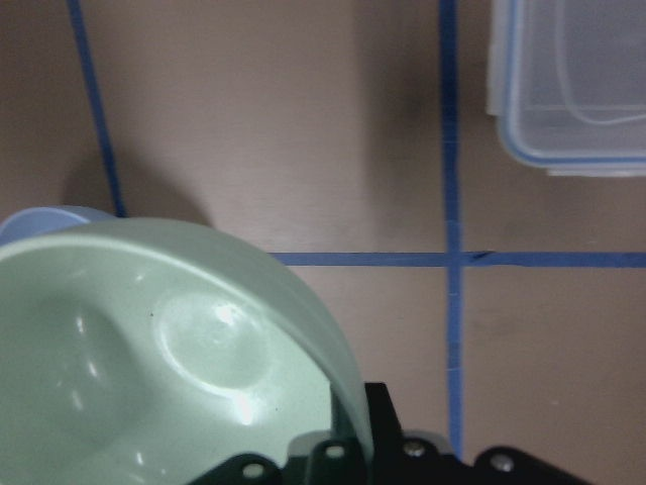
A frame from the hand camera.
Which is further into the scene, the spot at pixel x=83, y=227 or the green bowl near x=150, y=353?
The green bowl near x=150, y=353, I'd say.
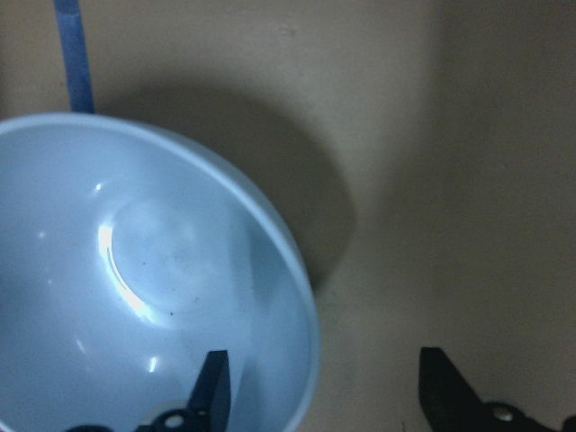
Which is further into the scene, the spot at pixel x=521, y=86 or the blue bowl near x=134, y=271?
The blue bowl near x=134, y=271, I'd say.
